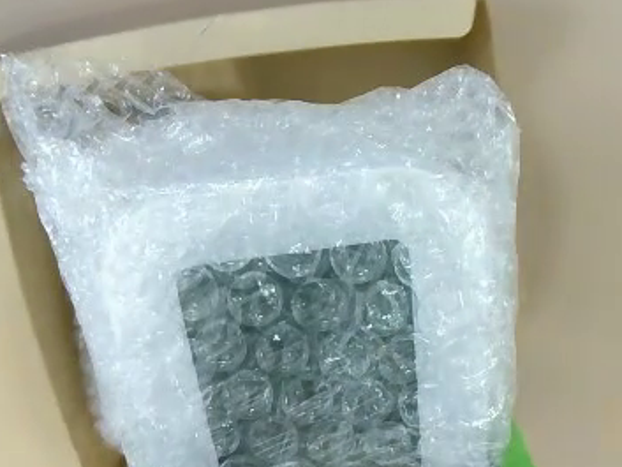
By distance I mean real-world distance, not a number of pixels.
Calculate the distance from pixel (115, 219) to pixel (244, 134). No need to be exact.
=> about 26mm
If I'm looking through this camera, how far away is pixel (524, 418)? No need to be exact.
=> about 327mm
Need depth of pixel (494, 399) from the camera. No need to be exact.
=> about 111mm
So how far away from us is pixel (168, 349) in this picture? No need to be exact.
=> about 107mm
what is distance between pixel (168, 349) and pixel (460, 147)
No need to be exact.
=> about 61mm
